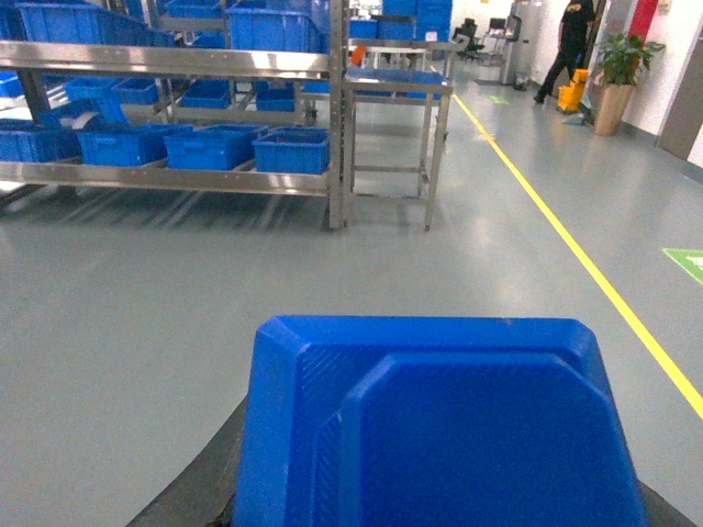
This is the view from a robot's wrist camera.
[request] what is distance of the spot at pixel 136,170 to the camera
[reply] approximately 7.2 ft
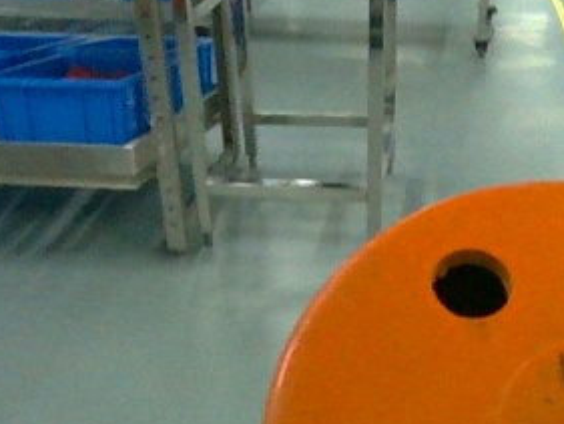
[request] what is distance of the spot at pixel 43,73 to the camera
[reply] approximately 7.7 ft
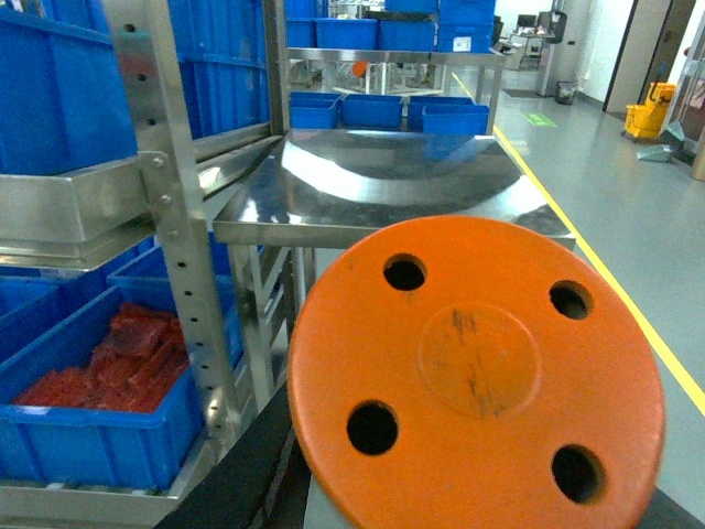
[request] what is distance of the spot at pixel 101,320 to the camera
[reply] approximately 3.5 ft
